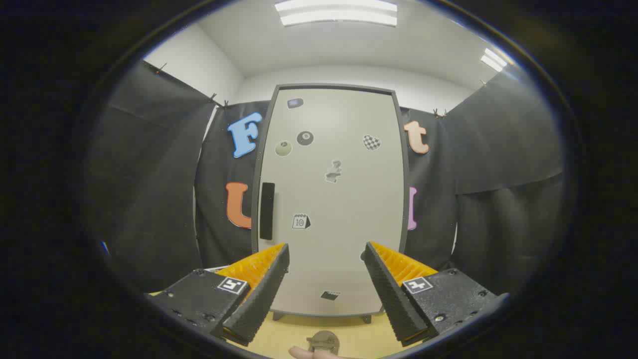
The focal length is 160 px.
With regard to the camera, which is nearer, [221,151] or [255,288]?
[255,288]

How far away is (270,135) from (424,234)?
1.05 m

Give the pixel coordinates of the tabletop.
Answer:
(359, 336)

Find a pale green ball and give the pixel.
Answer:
(283, 148)

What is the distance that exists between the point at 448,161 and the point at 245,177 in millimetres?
1347

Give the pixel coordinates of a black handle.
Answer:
(267, 211)

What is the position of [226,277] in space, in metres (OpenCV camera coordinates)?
(-0.061, 0.070, 0.068)

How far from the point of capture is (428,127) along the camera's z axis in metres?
0.93

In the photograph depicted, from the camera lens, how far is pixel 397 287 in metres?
0.07

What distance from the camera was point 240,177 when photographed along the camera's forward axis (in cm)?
100.2

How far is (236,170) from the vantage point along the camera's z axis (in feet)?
3.32

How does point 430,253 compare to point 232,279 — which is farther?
point 430,253

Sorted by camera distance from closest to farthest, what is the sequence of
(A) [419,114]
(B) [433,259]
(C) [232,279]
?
(C) [232,279] < (B) [433,259] < (A) [419,114]

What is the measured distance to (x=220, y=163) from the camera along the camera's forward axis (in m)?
1.01

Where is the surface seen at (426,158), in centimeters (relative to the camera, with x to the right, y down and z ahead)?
(70.4, -17.9, 92.1)

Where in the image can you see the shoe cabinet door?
(344, 200)

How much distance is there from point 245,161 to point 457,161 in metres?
1.39

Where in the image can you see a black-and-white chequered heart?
[371,142]

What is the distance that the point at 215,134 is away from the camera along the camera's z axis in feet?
3.44

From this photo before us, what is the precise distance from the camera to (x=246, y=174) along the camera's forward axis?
1.01 metres

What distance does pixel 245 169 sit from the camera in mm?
1015

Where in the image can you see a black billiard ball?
(305,138)

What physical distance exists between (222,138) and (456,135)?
5.522 feet
